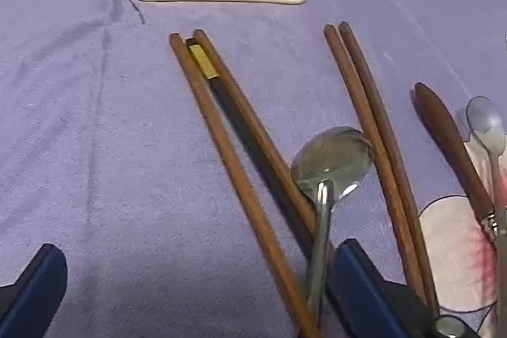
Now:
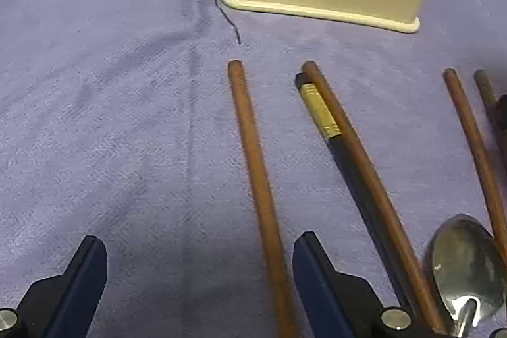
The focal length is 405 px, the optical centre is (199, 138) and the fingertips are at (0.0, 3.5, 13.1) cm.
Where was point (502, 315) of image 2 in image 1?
[380, 208]
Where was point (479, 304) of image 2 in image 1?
[335, 186]
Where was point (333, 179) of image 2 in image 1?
[213, 110]
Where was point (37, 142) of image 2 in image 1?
out of view
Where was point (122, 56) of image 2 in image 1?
[53, 40]
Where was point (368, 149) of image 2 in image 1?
[243, 87]
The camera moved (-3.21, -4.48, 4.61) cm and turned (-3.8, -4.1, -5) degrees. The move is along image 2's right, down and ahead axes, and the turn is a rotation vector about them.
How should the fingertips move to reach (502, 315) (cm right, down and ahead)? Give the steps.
In image 1: (380, 208)
Lens distortion: too large to triangulate
Estimated depth ≈ 12.0 cm
Right of the camera ≈ 12.5 cm
Down from the camera ≈ 7.3 cm
Offset = (right, down, depth) - fingertips = (12.5, 7.3, 12.0) - (0.0, 3.5, 13.1) = (12.5, 3.8, -1.1) cm
If I closed now, would that point be between the fingertips? no
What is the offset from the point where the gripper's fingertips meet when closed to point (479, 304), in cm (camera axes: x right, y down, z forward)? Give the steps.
In image 1: (335, 186)
Lens distortion: too large to triangulate
Estimated depth ≈ 11.4 cm
Right of the camera ≈ 10.4 cm
Down from the camera ≈ 6.2 cm
Offset = (right, down, depth) - fingertips = (10.4, 6.2, 11.4) - (0.0, 3.5, 13.1) = (10.4, 2.7, -1.7) cm
If I closed now, would that point be between the fingertips? no
